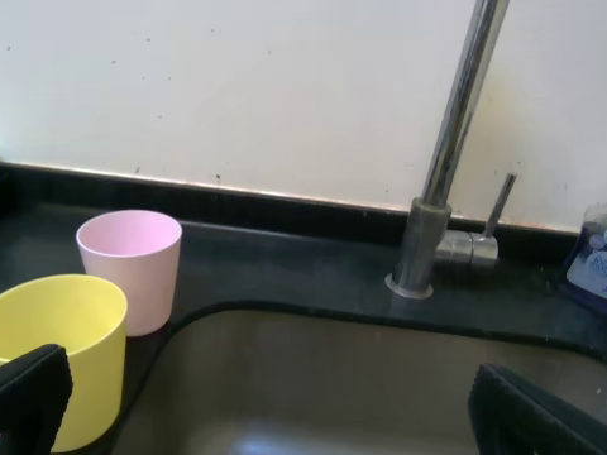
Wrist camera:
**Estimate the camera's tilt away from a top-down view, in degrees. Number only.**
65

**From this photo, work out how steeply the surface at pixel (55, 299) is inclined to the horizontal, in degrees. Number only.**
76

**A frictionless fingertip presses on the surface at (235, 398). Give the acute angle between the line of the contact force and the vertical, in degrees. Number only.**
71

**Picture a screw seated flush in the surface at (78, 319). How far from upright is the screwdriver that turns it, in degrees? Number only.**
78

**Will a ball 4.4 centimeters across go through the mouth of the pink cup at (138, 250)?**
Yes.

